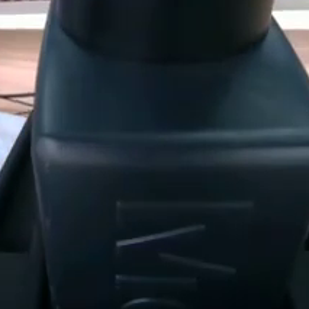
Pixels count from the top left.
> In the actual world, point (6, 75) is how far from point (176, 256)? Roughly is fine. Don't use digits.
Seventy-four centimetres.
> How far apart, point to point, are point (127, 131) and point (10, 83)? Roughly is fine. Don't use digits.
Seventy-five centimetres.
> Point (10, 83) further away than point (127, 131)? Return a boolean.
True
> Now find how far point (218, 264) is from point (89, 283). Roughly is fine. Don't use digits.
Two centimetres.
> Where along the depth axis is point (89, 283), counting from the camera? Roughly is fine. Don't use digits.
Seven centimetres.
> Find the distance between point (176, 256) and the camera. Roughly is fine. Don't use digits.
Seven centimetres.
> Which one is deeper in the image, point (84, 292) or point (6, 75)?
Point (6, 75).
